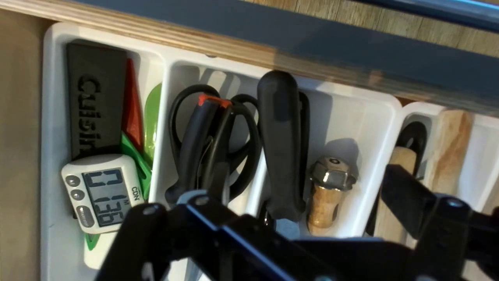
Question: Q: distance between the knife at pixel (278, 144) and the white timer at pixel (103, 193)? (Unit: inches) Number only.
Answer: 7.0

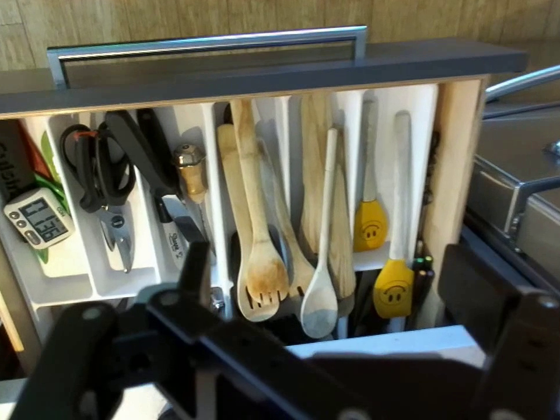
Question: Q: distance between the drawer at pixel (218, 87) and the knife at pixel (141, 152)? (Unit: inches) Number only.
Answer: 5.1

